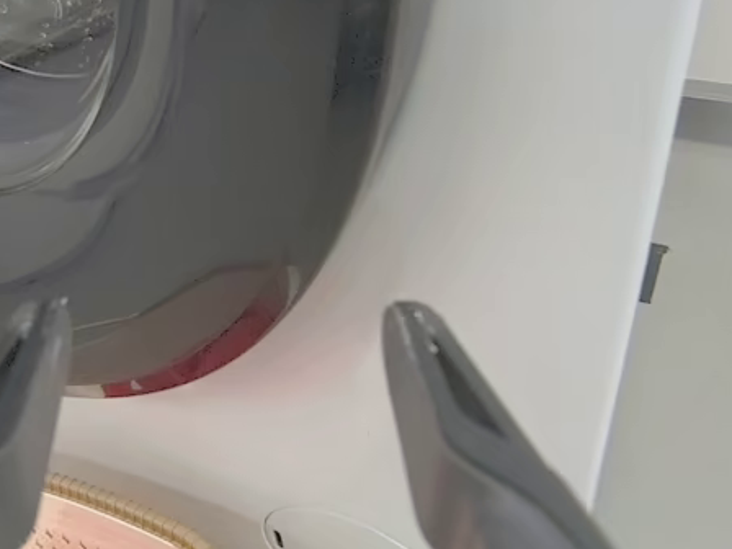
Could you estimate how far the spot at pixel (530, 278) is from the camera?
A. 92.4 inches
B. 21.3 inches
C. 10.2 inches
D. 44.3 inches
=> C
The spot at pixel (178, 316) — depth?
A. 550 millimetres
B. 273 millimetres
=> B
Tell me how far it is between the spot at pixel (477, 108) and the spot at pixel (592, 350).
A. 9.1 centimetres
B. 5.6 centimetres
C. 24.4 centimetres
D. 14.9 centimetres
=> A
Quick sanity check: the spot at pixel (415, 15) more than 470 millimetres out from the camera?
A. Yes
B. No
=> B
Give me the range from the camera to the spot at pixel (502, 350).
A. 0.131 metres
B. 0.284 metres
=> B
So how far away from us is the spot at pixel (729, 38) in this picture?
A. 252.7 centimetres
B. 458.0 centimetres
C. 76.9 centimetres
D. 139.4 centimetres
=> C
